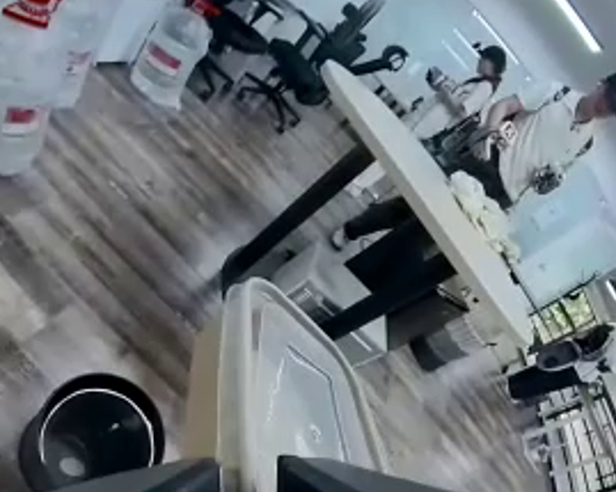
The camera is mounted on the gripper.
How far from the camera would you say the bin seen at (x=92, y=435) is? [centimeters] Around 61.4cm
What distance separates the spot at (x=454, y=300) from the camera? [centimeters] Around 168.8cm
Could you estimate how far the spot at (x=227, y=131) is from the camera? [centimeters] Around 219.0cm
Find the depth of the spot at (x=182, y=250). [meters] Around 1.252m
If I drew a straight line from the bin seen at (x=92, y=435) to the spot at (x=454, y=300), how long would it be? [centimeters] Around 161.7cm
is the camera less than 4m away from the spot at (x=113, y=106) Yes
